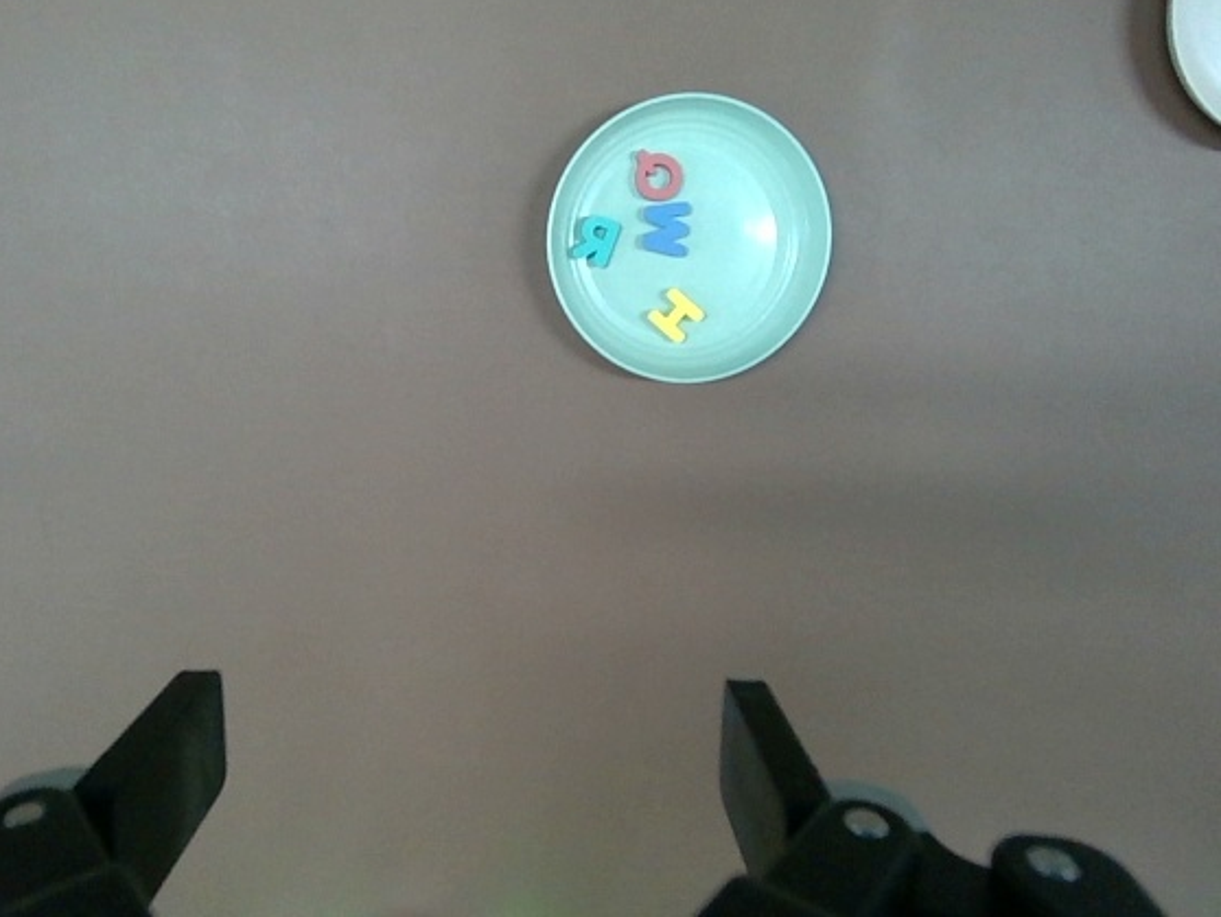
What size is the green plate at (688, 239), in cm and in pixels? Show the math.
Real size ≈ 19.9 cm
Opposite edges: (689, 95), (689, 381)
Apparent size = 381 - 95 = 286 px
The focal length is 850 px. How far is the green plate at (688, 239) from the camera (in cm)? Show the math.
Distance from the camera = focal length · real size / apparent size = 850 · 19.9 / 286 = 59.1 cm
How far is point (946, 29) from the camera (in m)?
0.598
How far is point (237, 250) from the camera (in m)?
0.613
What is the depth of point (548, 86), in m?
0.599
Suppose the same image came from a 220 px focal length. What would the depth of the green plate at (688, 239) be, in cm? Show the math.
Distance from the camera = focal length · real size / apparent size = 220 · 19.9 / 286 = 15.3 cm
